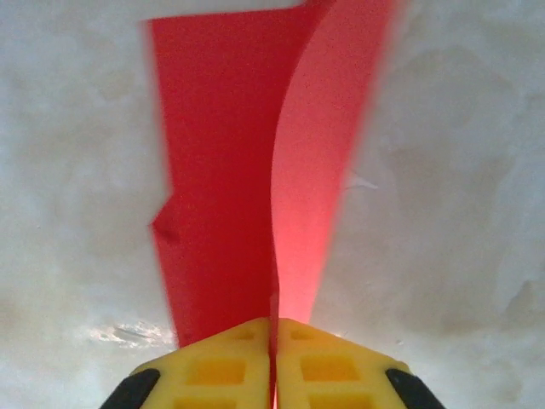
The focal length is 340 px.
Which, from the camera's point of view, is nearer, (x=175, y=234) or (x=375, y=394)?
(x=375, y=394)

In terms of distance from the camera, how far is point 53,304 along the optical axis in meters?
0.113

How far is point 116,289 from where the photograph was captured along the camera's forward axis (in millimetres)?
113

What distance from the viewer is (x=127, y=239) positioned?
0.366ft

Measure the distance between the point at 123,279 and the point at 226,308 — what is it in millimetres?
36

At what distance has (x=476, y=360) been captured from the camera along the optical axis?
4.72 inches

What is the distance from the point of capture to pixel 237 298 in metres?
0.112

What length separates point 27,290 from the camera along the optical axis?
4.42 inches

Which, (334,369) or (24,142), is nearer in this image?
(334,369)

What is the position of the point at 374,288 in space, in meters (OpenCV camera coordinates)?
(0.035, 0.028, 0.116)

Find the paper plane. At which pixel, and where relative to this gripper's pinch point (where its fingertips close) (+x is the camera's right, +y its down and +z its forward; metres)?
(214,170), offset (-0.019, -0.047, 0.015)

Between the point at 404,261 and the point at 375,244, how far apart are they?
0.039 feet

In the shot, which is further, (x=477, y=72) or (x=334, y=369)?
(x=477, y=72)

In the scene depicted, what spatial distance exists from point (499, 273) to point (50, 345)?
15.9 centimetres

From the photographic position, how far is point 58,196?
109 millimetres

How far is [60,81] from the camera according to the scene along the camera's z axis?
106 mm

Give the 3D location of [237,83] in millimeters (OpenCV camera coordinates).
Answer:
(-11, -39, 106)

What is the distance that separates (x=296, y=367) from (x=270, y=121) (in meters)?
0.072
